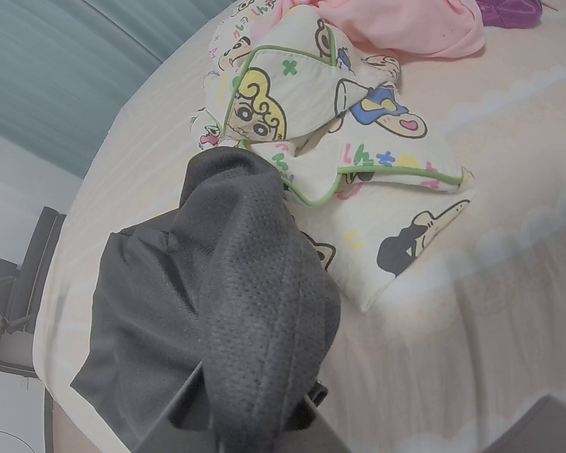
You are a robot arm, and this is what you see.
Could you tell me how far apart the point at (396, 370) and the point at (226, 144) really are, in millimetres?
173 millimetres.
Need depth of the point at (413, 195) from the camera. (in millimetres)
109 millimetres.
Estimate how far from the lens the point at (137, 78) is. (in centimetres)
114.2 centimetres.
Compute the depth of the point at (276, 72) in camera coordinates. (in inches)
3.7 inches.
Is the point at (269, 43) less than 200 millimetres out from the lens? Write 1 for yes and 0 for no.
1
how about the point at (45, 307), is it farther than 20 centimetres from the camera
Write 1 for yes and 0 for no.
1
